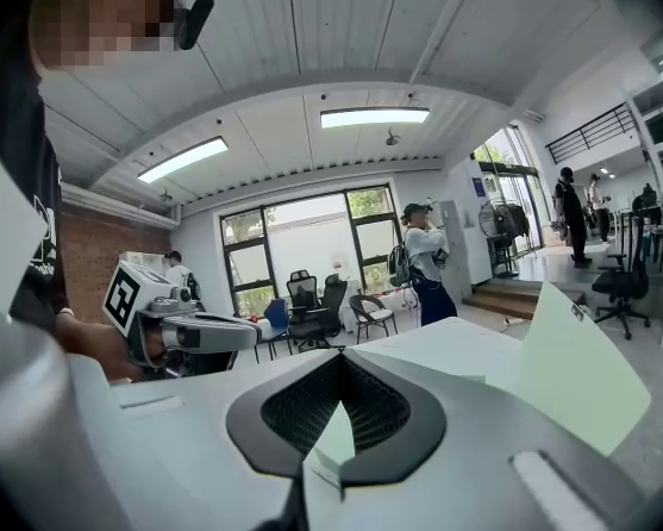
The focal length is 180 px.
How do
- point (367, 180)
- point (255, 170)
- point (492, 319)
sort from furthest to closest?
point (367, 180) → point (255, 170) → point (492, 319)

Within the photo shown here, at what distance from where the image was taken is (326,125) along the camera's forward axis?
5.113ft

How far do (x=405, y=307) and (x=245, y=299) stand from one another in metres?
3.038

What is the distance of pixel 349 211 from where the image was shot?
11.225 ft

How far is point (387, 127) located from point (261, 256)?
3090 mm

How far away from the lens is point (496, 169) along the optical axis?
330.4 cm

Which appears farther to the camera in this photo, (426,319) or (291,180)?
(291,180)

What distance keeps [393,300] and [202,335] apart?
3116 mm

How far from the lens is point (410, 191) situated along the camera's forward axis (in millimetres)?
3178

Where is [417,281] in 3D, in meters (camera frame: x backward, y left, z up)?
(-1.513, -0.769, -0.148)

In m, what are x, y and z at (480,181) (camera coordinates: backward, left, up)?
(-3.153, -3.416, 1.947)

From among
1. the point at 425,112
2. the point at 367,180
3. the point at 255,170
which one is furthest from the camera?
the point at 367,180

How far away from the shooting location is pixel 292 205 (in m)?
3.431

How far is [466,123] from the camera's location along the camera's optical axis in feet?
6.358

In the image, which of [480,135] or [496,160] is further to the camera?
[496,160]

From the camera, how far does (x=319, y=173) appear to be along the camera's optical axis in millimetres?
3052

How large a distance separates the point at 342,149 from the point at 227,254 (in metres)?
2.897

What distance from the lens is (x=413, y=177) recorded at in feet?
10.427

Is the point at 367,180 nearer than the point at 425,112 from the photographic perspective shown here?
No

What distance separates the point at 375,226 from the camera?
344.3cm

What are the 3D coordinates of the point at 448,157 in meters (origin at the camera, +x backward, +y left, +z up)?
(-2.915, -2.358, 2.212)

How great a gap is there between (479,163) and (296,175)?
443.6 cm

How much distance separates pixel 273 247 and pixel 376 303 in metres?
2.209
